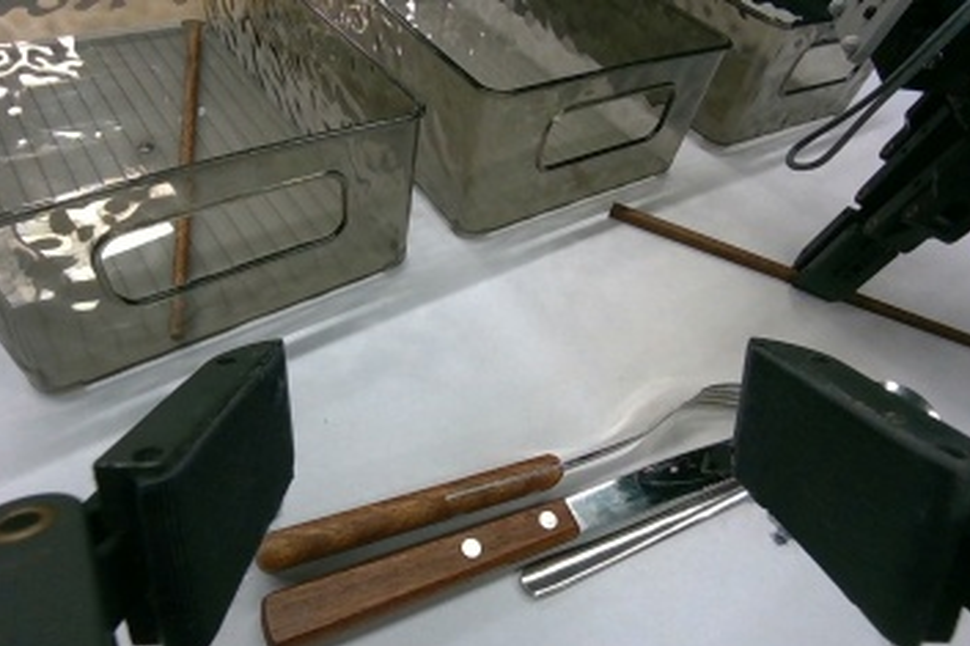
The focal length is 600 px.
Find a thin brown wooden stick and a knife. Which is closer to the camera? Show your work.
Thin brown wooden stick: pixel (630, 215), depth ~ 31.2 cm
Knife: pixel (331, 603), depth ~ 16.7 cm
Compare the depths: 16.7 < 31.2
Closer: knife
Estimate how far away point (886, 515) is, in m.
0.070
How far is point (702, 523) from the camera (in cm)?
20.9
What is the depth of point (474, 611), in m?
0.179
